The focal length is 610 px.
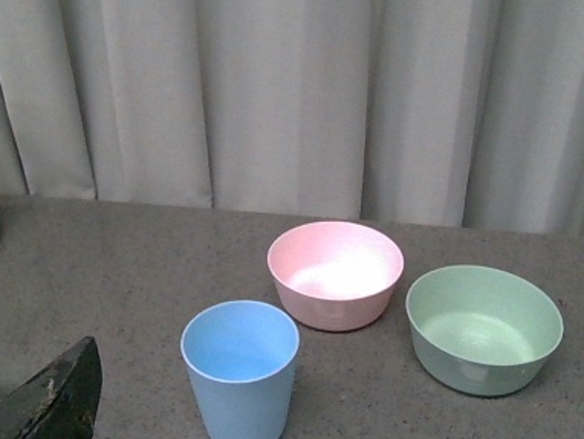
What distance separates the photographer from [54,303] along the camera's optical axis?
1.830 ft

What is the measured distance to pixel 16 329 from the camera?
528mm

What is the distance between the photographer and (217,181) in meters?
0.701

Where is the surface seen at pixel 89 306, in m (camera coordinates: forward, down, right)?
(0.555, 0.080, -0.185)

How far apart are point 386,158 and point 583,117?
0.660 ft

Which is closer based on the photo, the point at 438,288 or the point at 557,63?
the point at 438,288

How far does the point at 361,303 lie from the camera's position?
19.49 inches

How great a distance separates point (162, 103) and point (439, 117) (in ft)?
0.934

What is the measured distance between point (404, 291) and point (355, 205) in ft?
0.480

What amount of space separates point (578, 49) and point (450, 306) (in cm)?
27.4

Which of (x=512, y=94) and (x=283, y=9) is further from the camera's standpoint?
(x=512, y=94)

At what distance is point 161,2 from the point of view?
572 mm

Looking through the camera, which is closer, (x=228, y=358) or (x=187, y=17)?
(x=228, y=358)

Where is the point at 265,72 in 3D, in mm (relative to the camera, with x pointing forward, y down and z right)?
(610, -147, -27)

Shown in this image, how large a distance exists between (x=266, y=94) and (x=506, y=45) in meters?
0.246

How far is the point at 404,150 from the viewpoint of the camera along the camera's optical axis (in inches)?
25.70

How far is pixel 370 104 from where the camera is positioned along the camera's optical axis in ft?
2.118

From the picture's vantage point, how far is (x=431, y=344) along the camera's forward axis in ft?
1.458

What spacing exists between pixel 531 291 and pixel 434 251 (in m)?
0.146

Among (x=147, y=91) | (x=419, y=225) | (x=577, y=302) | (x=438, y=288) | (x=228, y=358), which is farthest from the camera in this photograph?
(x=419, y=225)

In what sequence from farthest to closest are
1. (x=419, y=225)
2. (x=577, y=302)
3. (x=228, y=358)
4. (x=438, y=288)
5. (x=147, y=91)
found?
(x=419, y=225) → (x=147, y=91) → (x=577, y=302) → (x=438, y=288) → (x=228, y=358)

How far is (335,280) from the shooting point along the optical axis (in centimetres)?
58.2

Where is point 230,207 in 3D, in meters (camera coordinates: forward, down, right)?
(0.714, -0.014, -0.072)
